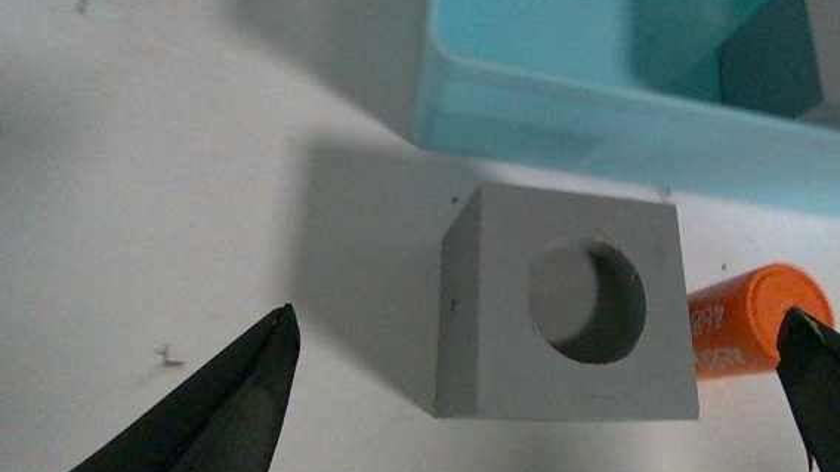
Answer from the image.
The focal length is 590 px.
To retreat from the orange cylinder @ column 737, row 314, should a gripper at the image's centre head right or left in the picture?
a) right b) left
b) left
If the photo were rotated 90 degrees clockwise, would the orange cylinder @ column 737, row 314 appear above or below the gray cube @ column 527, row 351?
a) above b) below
b) below
